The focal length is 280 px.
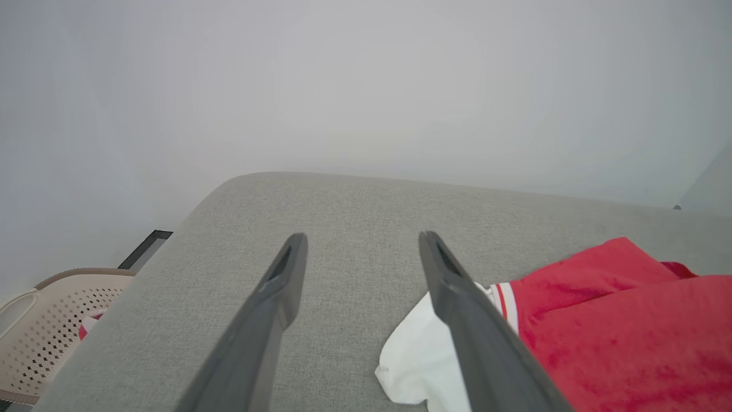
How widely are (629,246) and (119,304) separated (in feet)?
1.797

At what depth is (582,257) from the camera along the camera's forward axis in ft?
0.989

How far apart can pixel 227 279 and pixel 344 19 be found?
1.432ft

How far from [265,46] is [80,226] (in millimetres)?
568

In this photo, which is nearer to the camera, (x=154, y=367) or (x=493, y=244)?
(x=154, y=367)

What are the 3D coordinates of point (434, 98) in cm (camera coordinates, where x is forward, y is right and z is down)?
(53.9, 13.5, -19.1)

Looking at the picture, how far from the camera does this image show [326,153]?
61.5 cm

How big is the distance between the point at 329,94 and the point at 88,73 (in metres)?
0.491

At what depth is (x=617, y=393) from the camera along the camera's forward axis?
20.2 cm

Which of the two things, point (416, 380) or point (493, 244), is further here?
point (493, 244)

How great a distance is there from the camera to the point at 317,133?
58.8 centimetres

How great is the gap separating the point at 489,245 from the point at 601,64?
1.443ft

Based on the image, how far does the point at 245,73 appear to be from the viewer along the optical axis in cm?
52.6

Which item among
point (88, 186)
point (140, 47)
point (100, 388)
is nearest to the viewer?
point (100, 388)

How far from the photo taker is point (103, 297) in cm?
57.8

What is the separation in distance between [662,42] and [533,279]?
53.8 cm

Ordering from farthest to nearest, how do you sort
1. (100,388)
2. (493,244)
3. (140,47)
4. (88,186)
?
(88,186) → (140,47) → (493,244) → (100,388)

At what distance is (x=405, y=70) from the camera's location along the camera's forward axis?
512mm

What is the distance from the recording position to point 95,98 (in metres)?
0.575

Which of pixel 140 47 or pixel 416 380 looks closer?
pixel 416 380

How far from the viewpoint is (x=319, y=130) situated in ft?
1.920

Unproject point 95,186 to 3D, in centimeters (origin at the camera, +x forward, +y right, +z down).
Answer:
(61.8, -61.1, -2.7)

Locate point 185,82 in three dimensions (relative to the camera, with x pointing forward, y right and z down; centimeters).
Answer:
(54.1, -35.0, -22.7)
